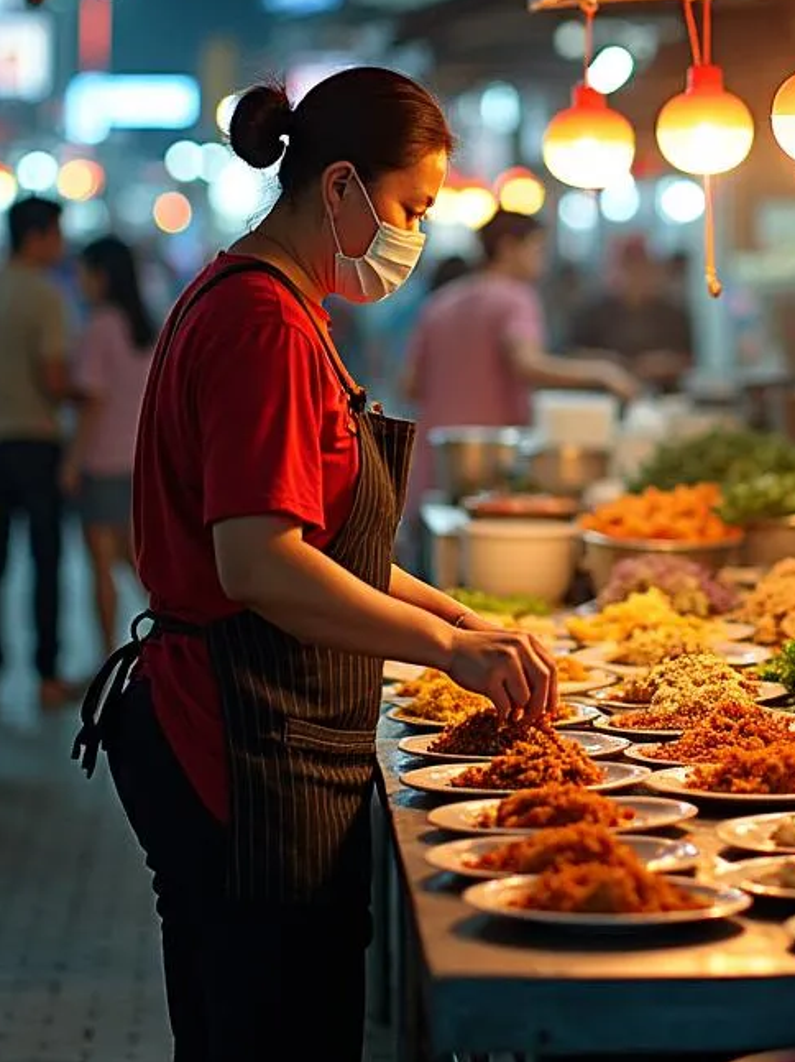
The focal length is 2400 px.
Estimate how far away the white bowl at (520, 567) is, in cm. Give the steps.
Endpoints: (459, 560), (578, 560)
True size: about 38.9 cm
Apparent size = 578 - 459 = 119 px
Depth = focal length * true size / apparent size = 2400 * 38.9 / 119 = 784.5 cm
